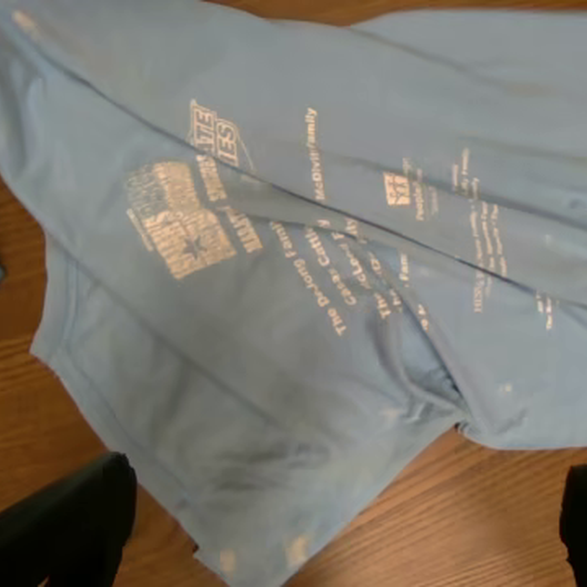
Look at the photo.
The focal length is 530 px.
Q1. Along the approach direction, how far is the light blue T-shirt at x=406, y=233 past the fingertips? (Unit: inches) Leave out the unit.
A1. 12.9

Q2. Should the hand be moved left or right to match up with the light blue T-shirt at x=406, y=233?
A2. right

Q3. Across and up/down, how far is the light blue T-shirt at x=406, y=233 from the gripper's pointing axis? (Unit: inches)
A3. right 1.7, down 2.7

